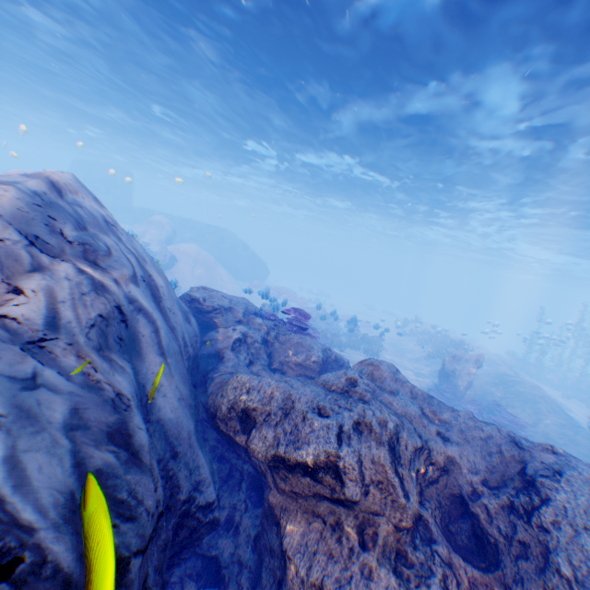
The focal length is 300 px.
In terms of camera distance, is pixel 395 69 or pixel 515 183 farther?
pixel 515 183

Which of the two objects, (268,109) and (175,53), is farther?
(268,109)

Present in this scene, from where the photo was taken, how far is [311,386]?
14.6 ft

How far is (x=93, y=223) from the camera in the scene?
4562mm

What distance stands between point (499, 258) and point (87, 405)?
52.3 m

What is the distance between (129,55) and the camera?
47.1 feet

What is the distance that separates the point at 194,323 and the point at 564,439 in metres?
15.4

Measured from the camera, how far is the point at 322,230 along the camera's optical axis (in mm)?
65562

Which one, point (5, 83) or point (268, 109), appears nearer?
point (268, 109)

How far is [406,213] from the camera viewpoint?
1224 inches

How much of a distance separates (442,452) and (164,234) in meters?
30.5

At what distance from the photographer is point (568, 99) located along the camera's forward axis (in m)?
9.91

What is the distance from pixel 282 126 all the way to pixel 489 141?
1103 cm

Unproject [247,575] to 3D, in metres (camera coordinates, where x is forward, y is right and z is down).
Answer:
(4.20, -0.68, 3.99)

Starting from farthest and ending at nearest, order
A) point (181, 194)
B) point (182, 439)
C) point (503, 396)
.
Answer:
1. point (181, 194)
2. point (503, 396)
3. point (182, 439)

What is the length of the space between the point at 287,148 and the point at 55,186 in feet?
64.0

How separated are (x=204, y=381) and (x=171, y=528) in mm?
2803

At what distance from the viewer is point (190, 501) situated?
3676 mm

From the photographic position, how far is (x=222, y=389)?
4.35m

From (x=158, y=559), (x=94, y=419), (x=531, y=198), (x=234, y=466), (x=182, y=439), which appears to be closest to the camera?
(x=94, y=419)

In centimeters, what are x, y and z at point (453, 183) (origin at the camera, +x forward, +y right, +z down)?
(1980, 1061, -745)

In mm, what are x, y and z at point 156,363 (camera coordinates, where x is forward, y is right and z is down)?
(3977, -1870, 926)

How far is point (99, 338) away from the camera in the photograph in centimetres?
325
